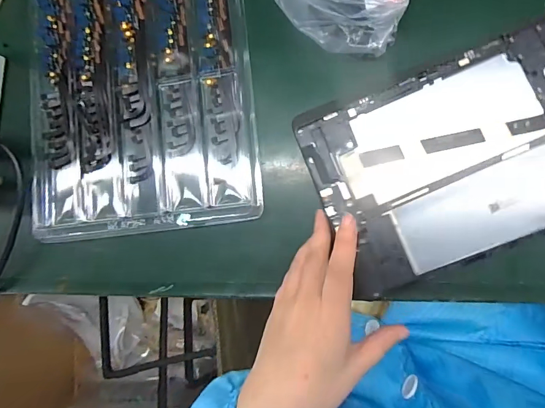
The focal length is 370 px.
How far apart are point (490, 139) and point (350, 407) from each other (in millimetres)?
244

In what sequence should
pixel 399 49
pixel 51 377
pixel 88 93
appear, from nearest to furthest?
1. pixel 399 49
2. pixel 88 93
3. pixel 51 377

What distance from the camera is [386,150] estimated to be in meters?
0.289

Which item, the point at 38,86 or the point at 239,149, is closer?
the point at 239,149

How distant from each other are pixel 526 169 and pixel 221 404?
28.8cm

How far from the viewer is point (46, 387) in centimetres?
75.4

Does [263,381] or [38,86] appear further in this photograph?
[38,86]

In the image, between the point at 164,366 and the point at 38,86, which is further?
the point at 164,366

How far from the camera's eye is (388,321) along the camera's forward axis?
41.1cm

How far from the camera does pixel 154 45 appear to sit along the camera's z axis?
0.358 metres

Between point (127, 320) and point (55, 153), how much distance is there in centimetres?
49.5

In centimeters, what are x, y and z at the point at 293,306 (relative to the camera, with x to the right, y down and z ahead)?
(1.6, 7.2, 27.8)

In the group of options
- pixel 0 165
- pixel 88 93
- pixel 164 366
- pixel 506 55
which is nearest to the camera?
pixel 506 55

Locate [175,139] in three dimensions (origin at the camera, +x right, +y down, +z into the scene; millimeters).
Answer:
(-90, -63, 355)

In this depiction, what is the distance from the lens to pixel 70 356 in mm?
793

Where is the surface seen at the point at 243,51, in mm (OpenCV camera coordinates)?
(-27, -146, 342)

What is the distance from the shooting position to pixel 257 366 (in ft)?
0.937

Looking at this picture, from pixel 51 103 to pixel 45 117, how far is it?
15 millimetres

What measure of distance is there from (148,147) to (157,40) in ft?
0.347

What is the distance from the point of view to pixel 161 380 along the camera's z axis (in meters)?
0.657

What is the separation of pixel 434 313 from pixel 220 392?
236 millimetres

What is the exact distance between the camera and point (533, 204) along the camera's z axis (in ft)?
0.865

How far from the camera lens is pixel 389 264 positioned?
288 millimetres
